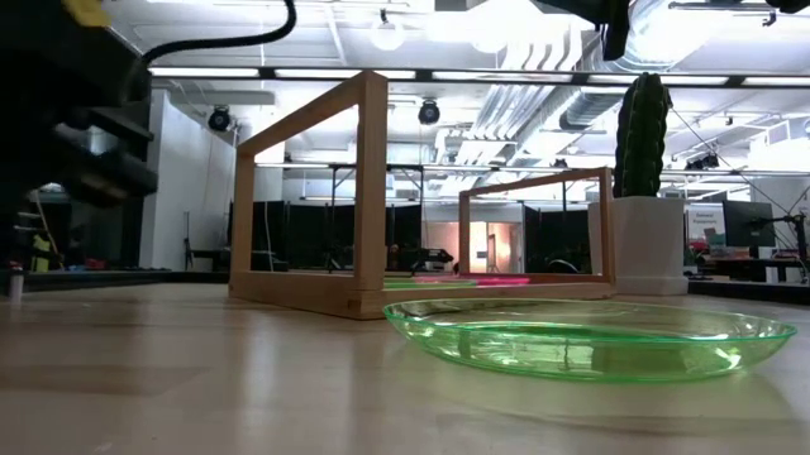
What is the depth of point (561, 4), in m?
0.416
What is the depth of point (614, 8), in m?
0.418
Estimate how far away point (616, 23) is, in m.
0.428
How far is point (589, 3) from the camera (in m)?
0.400
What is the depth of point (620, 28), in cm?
40.8
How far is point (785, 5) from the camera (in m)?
0.383
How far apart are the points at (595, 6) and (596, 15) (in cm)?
0.9
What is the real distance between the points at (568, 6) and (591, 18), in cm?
2.5
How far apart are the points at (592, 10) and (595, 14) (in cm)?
0.4
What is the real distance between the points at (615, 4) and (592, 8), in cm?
3.4
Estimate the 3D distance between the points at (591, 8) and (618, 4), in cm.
3.5
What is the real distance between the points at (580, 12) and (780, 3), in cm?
17.6
